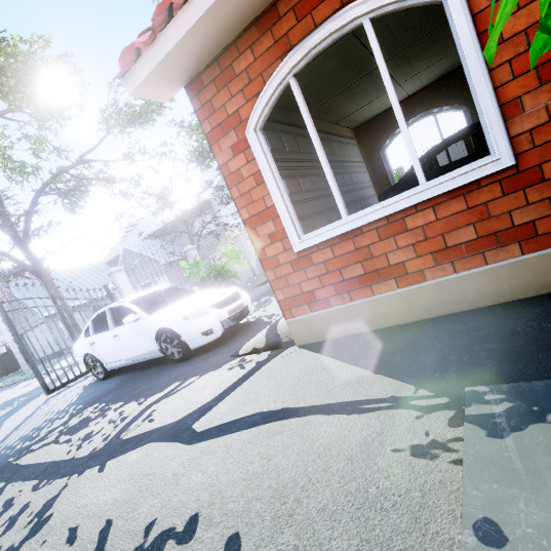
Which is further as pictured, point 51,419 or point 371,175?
point 371,175

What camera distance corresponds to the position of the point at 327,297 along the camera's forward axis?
3504 mm

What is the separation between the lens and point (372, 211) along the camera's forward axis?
300cm

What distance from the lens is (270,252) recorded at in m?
3.71

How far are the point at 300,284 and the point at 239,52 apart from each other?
2.33m

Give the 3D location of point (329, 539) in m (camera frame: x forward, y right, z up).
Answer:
(1.28, 0.22, -1.08)

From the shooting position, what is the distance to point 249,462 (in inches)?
79.7

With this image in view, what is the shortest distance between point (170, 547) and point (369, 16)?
3771 mm

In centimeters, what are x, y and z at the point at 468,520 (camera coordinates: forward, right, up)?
(97, 61, -77)

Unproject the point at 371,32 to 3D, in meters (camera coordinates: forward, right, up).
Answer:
(2.68, 0.77, 1.91)

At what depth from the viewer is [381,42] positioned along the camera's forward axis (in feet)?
15.0

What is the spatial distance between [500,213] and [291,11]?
2.43 m

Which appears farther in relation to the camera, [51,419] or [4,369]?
[4,369]

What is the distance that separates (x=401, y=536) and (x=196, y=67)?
158 inches

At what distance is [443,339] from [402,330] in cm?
51

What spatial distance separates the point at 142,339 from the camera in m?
6.11

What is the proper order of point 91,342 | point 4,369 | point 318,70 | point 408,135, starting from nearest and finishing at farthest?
point 408,135, point 318,70, point 91,342, point 4,369

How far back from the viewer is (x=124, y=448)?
3.08 m

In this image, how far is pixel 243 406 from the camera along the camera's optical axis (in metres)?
2.87

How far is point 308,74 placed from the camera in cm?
461

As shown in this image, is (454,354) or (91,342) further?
(91,342)

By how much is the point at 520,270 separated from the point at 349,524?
235 cm

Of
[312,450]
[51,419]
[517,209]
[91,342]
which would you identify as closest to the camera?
[312,450]
